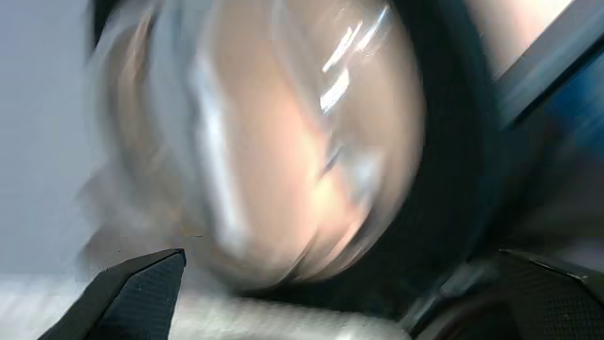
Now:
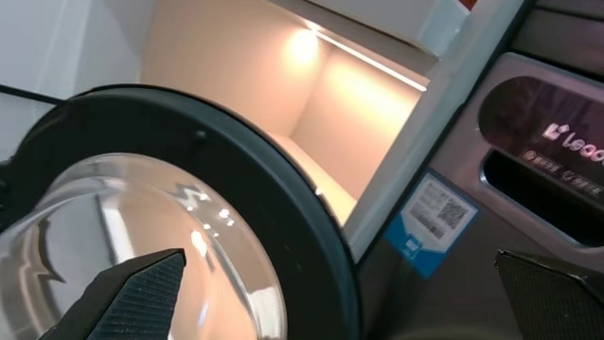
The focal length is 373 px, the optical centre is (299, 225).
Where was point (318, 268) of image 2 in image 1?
[470, 112]
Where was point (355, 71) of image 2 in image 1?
out of view
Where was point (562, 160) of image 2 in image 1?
out of view
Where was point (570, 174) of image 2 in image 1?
out of view
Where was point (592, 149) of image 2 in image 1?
out of view
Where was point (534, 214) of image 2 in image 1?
out of view
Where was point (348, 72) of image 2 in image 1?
out of view
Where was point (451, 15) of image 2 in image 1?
out of view
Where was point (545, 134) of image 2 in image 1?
out of view
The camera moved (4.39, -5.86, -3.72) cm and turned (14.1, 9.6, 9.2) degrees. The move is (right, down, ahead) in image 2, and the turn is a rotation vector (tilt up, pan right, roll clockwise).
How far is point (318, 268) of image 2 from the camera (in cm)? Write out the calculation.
Match in image 1: (470, 112)
Lens distortion: small
Without the rotation = (470, 112) rotated by (-14.1, -9.6, -9.2) degrees = (382, 192)
Disparity in y = 192 − 268 = -76 px
Pixels from centre = 192 − 225 = -33 px
Depth = (focal length × move down − pixels from centre × move ahead) / disparity = (373 × (-5.86) − (-33) × (-3.72)) / (-76) = (-2185.78 − 122.76) / (-76) = -2308.54 / (-76) = 30.4 cm
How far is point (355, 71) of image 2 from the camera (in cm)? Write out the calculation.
Match in image 1: out of view, so can't triangulate
Estimated depth ≈ 102.9 cm
